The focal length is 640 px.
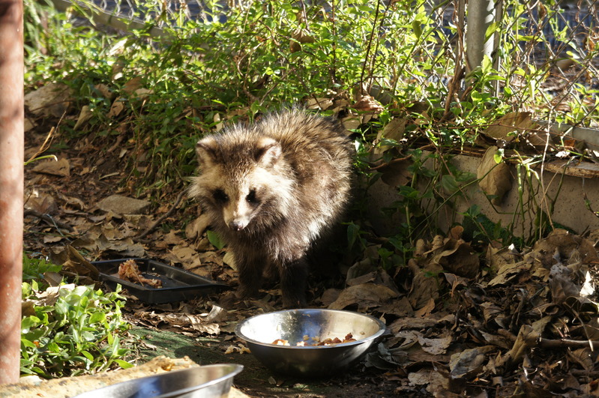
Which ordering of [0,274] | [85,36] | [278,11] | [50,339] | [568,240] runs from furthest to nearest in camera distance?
[85,36] → [278,11] → [568,240] → [50,339] → [0,274]

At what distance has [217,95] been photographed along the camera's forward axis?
5.82 metres

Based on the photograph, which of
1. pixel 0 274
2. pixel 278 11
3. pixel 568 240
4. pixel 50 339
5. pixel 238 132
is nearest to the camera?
pixel 0 274

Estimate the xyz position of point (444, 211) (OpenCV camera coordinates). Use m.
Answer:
(1.04, 0.09, 4.55)

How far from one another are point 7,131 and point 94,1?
7539mm

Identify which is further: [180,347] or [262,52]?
[262,52]

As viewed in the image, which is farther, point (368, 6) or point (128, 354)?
point (368, 6)

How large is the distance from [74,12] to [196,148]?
5953mm

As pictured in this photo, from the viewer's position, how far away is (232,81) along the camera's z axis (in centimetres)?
584

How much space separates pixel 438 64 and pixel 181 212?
258 cm

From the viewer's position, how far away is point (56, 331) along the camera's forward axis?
2.97 meters

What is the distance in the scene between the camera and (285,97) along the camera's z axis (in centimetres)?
541

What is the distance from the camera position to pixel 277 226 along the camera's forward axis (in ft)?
14.0

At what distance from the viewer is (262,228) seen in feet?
14.0

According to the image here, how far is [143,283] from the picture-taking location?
4.38m

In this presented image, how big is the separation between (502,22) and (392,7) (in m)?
0.91

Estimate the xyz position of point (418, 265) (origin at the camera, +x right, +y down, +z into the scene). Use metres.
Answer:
(0.78, 0.44, 4.18)

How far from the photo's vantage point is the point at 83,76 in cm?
718

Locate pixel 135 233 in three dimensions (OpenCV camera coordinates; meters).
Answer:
(-1.42, 0.30, 5.50)

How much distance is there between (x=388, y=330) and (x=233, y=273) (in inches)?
71.0

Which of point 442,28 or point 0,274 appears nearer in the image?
point 0,274

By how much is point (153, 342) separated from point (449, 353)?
1.60 m

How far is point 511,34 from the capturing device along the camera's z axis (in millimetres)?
4465
